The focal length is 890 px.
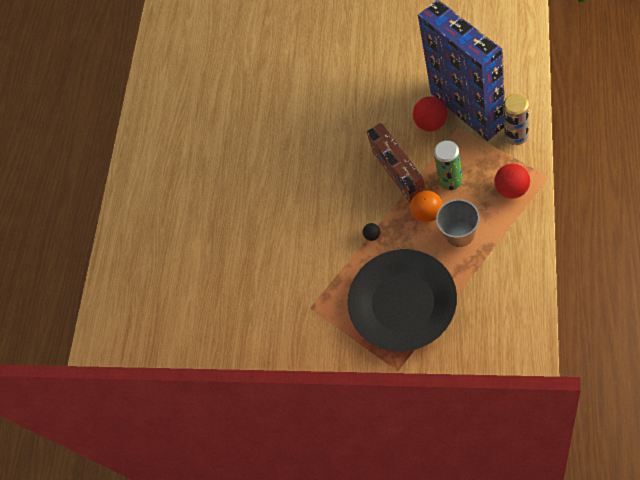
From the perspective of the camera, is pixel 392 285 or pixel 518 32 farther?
pixel 518 32

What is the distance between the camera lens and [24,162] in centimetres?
323.7

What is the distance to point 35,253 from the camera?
305.4cm

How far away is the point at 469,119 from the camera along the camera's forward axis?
2021 millimetres

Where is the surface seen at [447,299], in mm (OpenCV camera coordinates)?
(268, 125, 1862)

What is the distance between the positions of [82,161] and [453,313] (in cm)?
181.1

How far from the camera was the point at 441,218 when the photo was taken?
74.87 inches

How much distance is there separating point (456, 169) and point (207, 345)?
66.5 centimetres

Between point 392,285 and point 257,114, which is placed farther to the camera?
point 257,114

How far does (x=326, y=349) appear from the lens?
1.887 metres

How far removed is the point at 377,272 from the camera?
6.317 feet

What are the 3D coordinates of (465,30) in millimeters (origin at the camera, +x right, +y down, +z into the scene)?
(298, -429, 1814)

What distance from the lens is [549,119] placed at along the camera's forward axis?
6.610ft

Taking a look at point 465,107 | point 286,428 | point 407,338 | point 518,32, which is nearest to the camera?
point 286,428

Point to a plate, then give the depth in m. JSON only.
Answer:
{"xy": [402, 300], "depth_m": 1.893}

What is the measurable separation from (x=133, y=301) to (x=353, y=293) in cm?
51.7

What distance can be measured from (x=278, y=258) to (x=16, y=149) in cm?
167.3

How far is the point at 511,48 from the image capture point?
6.953ft

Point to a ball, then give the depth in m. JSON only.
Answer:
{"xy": [371, 231], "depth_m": 1.942}
